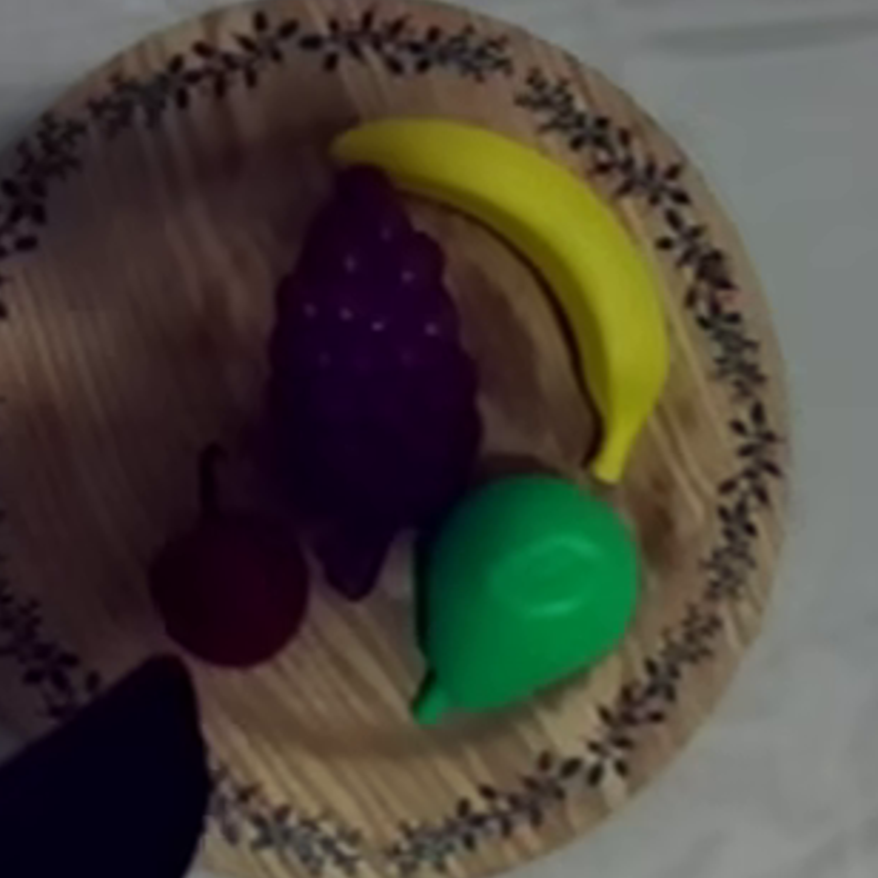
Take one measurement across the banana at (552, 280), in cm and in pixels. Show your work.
Physical size: about 12.2 cm
Edges: (419, 118), (654, 404)
Size in pixels = sqrt((654 - 419)^2 + (404 - 118)^2) = 370 px
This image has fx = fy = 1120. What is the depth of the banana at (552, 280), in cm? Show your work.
Depth = focal length * physical size / size in pixels = 1120 * 12.2 / 370 = 36.9 cm
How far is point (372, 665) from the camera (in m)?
0.351
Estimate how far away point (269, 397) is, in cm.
32.7
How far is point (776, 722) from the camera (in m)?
0.419
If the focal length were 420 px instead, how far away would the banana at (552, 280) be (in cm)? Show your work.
Depth = focal length * physical size / size in pixels = 420 * 12.2 / 370 = 13.8 cm
